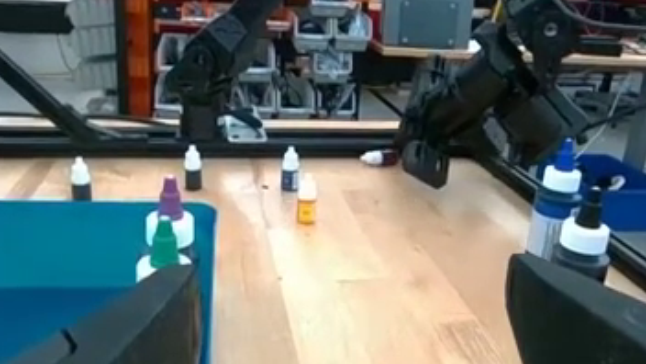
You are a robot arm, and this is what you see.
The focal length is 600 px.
Input: If the image is given a quarter turn clockwise, would the green-tipped bottle located at (164, 249) end up below or above the small bottle located at (580, 252)?
Output: above
Input: Splitting the image down the middle and listing items per half, on which half's list, right or left, does the small bottle located at (580, 252) not appear?
Output: left
Input: For someone facing the lens head-on, which arm, right or left, would have to reach across their body to touch the green-tipped bottle located at (164, 249)?
Output: left
